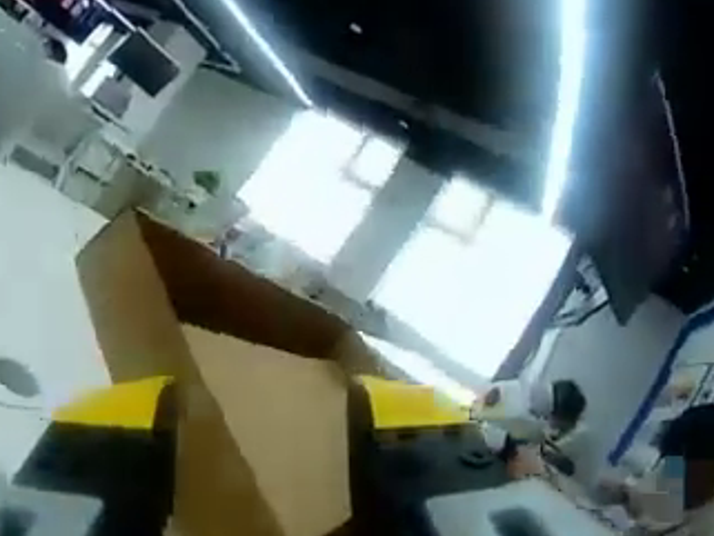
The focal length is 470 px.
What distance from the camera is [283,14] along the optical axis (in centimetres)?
382.2

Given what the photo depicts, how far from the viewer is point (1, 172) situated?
595 millimetres

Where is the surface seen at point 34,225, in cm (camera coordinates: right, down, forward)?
(-43.7, -4.3, 53.2)

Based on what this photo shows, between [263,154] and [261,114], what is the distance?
20.51 inches

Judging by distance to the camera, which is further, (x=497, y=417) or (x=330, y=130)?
(x=330, y=130)

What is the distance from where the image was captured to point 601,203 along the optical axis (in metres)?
0.85

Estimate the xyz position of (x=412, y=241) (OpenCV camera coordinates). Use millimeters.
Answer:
(594, -271, 4987)

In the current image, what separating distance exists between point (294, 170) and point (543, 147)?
2855 millimetres

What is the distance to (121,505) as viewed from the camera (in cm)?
6.8

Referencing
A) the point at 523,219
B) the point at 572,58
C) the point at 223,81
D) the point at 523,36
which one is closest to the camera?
the point at 572,58

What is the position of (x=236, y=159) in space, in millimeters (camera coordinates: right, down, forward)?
(-1374, -1249, 5171)

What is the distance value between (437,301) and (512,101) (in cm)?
209.5

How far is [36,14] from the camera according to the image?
2.18 metres

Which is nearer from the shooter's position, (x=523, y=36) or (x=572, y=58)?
(x=572, y=58)

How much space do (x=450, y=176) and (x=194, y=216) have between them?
2.82 meters

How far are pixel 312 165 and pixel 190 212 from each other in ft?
6.64

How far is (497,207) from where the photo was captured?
479.0 cm

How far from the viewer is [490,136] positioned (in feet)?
13.49

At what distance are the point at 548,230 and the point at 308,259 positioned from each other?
250.0cm

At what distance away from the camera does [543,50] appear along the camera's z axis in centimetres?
262.4

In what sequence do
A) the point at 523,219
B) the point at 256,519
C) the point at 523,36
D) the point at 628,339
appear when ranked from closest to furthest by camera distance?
the point at 256,519 < the point at 523,36 < the point at 628,339 < the point at 523,219

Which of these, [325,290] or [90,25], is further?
[325,290]

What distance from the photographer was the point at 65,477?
0.229 ft
